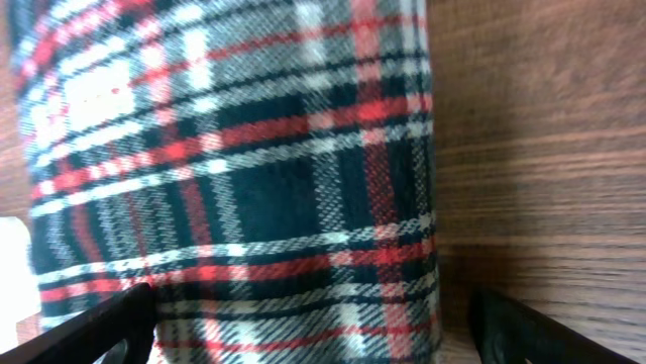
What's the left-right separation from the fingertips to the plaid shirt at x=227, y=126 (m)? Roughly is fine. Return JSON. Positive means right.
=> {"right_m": -0.02}
